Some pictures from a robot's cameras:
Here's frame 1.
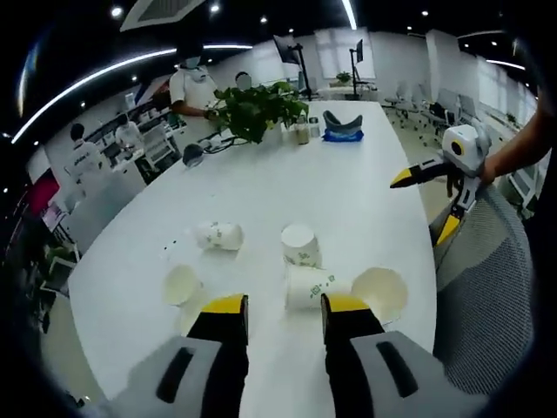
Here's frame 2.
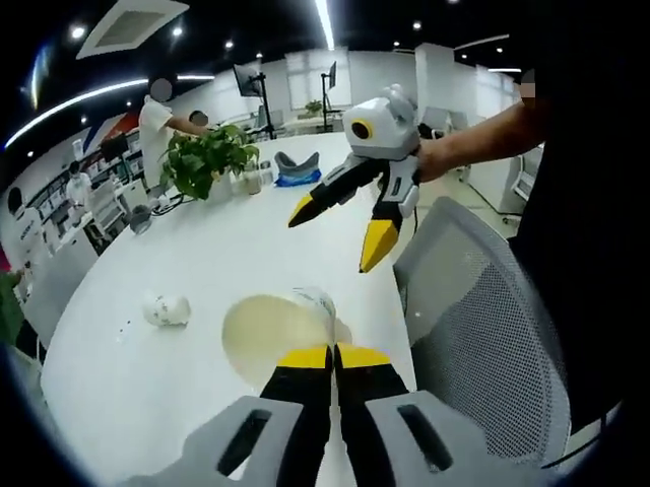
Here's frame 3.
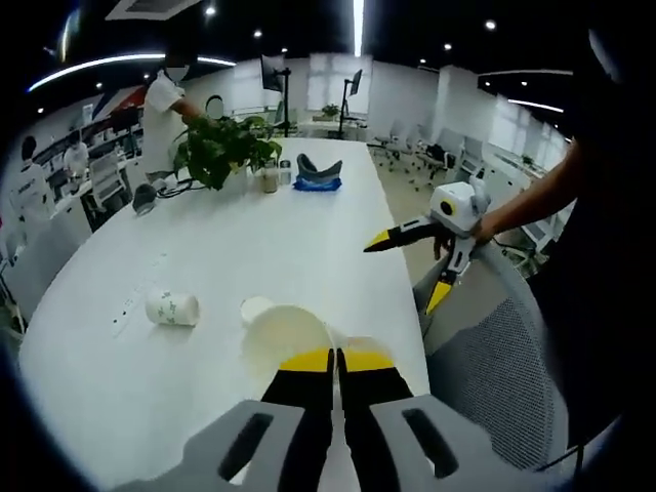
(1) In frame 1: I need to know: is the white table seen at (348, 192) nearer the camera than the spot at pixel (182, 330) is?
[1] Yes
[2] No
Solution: 2
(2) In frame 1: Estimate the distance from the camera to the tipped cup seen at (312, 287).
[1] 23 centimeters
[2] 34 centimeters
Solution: 1
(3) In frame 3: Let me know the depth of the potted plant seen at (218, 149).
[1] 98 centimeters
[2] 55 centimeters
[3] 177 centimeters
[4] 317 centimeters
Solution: 2
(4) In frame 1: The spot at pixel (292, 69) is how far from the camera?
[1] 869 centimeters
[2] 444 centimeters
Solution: 2
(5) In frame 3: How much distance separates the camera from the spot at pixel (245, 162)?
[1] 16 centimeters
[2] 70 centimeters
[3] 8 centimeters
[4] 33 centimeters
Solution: 2
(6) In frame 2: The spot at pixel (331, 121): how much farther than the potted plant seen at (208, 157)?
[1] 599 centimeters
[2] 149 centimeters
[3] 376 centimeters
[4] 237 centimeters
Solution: 4
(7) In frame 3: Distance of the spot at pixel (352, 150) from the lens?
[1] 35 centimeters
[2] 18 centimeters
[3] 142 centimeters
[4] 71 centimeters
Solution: 3
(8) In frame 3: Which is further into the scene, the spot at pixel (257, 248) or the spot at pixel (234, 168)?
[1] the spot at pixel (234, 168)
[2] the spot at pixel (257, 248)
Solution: 1
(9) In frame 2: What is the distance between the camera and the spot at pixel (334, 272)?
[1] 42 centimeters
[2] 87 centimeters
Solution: 1
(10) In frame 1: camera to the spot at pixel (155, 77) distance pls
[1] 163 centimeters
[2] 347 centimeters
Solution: 2
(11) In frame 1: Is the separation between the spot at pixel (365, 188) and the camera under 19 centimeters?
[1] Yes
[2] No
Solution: 2
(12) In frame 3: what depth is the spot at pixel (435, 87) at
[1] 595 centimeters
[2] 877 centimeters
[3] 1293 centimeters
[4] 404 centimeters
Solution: 4
